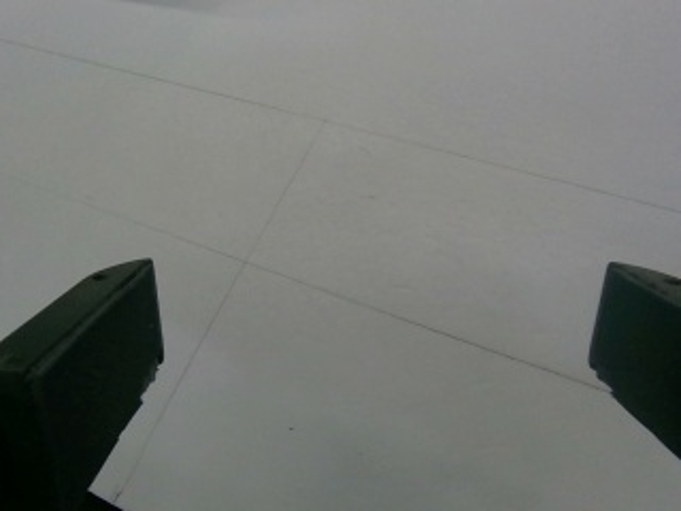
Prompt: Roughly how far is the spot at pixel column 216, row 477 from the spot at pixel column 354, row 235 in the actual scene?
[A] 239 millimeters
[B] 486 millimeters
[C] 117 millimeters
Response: C

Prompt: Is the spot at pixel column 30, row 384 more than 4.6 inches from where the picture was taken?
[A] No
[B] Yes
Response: A

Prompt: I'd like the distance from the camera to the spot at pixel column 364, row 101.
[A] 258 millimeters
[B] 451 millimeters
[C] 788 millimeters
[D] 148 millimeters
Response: A

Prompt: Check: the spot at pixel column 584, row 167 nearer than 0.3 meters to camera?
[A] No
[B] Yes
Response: B

